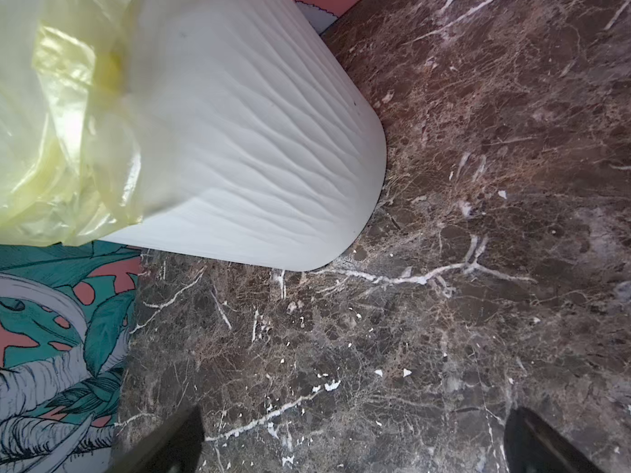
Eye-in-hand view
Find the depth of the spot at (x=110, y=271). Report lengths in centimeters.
~73.3 cm
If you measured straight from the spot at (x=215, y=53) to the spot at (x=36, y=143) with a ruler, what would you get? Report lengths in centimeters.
~9.0 cm
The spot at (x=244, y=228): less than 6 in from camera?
No
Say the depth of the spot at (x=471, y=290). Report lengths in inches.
~9.4 in
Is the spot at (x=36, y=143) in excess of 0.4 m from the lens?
No
